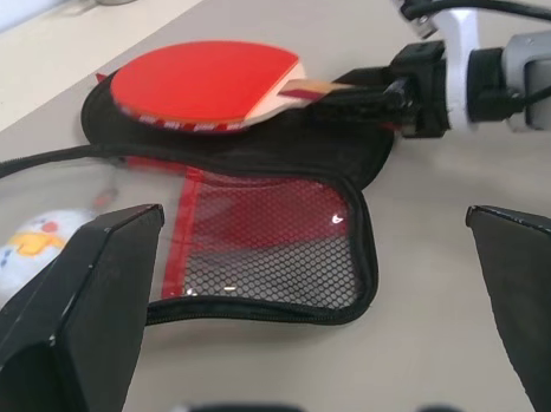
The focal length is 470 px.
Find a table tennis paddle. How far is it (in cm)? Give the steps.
Pixel: (233, 100)
Edges: (110, 87), (349, 87)
Span in pixels = 349 − 110 = 239 px
Actual span ≈ 19.6 cm
Depth = focal length × actual span ÷ span in pixels = 470 × 19.6 ÷ 239 = 38.5 cm
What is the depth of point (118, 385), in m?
0.07
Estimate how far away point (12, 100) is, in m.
0.48
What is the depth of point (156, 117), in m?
0.35
